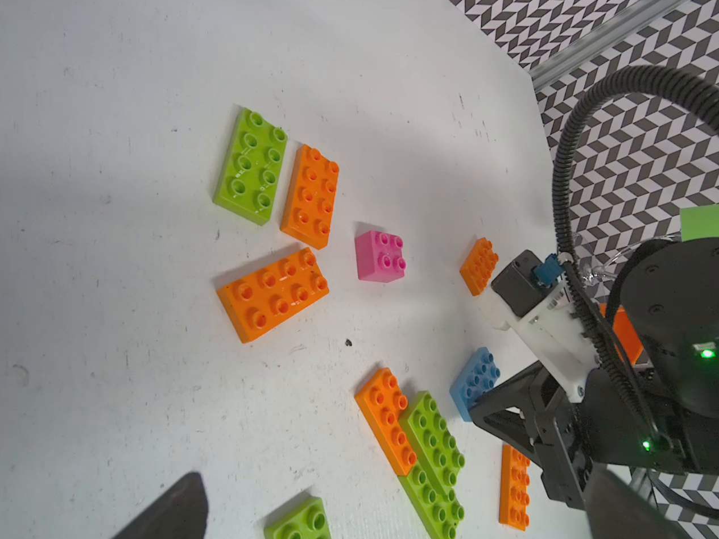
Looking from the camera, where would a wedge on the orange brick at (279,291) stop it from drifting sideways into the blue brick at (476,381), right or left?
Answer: right
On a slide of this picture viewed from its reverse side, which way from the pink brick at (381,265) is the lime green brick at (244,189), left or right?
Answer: right
